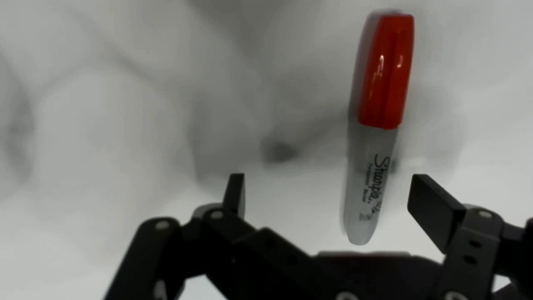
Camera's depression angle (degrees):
60
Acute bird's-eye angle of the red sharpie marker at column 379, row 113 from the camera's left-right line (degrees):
89
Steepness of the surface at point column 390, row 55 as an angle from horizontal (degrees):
23
